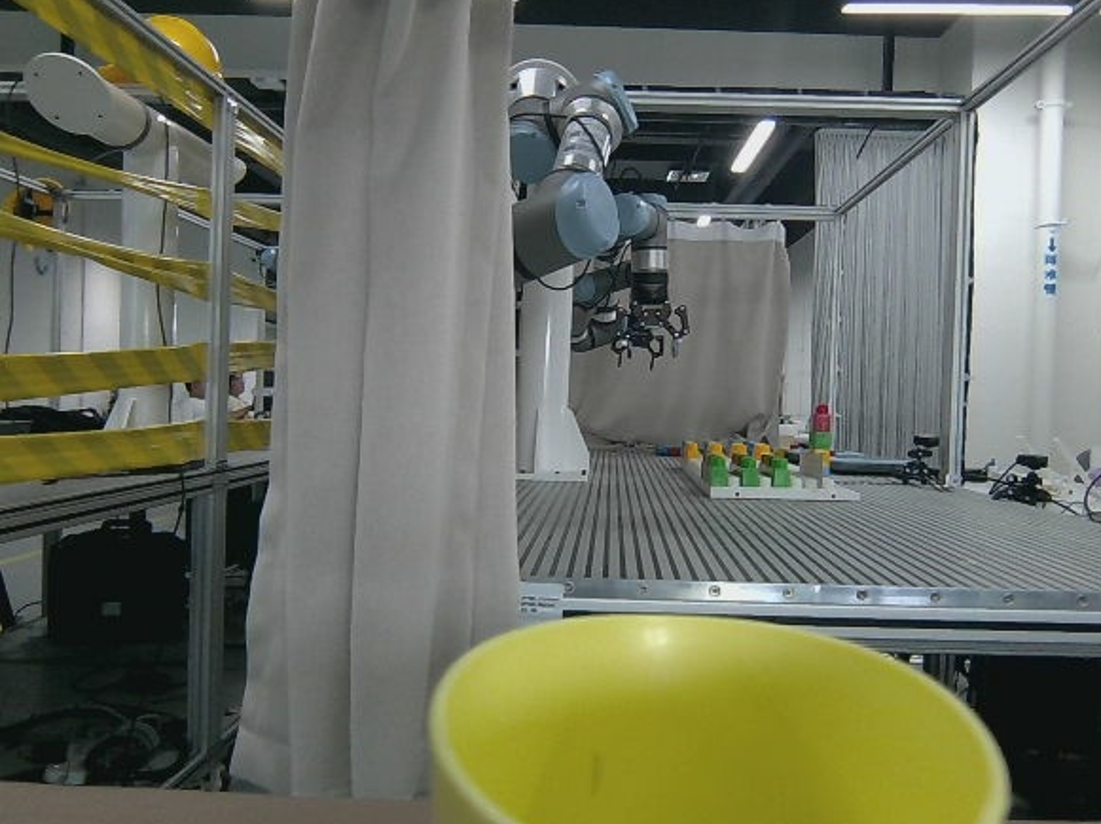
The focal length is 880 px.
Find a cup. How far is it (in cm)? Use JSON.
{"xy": [599, 739], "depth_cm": 16.4}
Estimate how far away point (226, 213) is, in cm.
211.5
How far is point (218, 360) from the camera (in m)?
2.087
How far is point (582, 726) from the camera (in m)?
0.163
